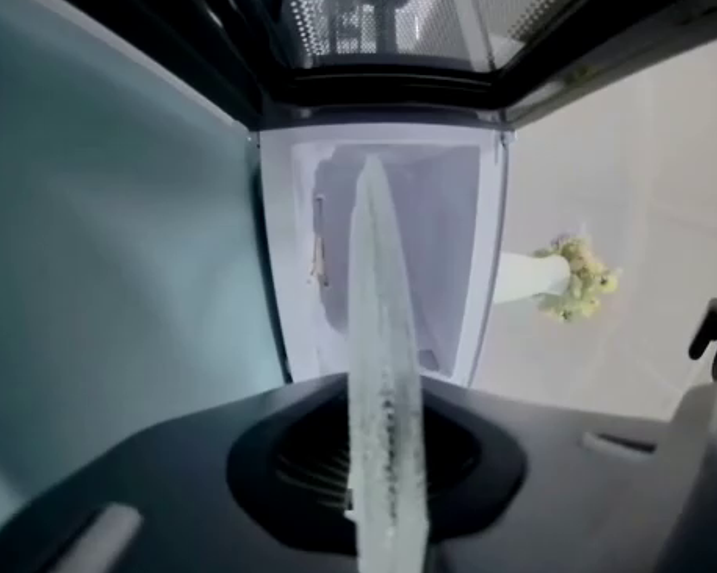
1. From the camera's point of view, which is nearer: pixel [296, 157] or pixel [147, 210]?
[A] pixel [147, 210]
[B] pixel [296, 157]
A
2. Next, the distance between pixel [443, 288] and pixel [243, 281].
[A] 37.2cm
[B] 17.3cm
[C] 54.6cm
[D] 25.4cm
D
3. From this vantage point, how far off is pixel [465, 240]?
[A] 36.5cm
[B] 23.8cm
B
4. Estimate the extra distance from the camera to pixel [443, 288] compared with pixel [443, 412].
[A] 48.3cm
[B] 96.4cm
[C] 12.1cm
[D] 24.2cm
D
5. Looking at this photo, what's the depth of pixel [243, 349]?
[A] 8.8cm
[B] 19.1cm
B
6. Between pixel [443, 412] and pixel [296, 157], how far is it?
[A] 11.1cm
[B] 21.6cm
B
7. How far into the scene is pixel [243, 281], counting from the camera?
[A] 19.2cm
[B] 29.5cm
A
